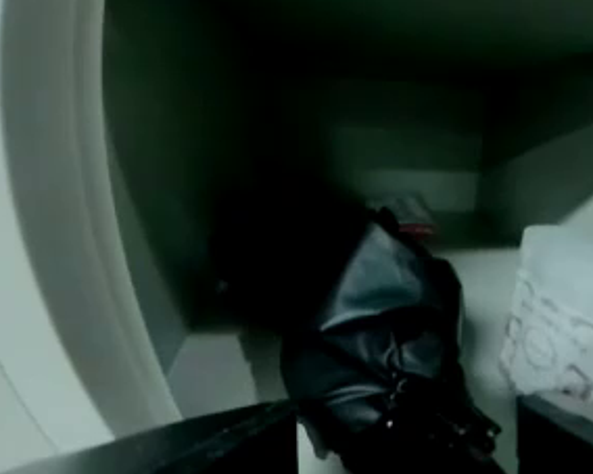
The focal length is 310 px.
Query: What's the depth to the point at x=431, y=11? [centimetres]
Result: 16.1
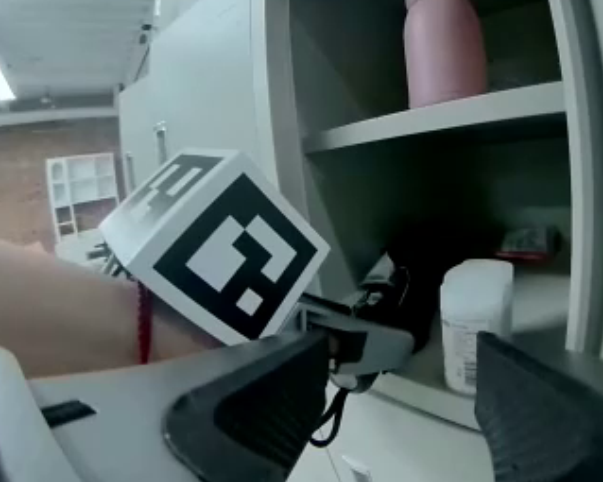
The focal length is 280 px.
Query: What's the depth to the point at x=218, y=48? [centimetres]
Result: 30.5
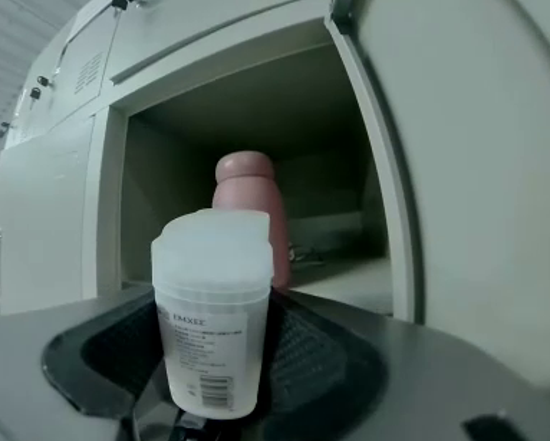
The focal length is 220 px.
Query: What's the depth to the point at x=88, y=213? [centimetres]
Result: 17.3
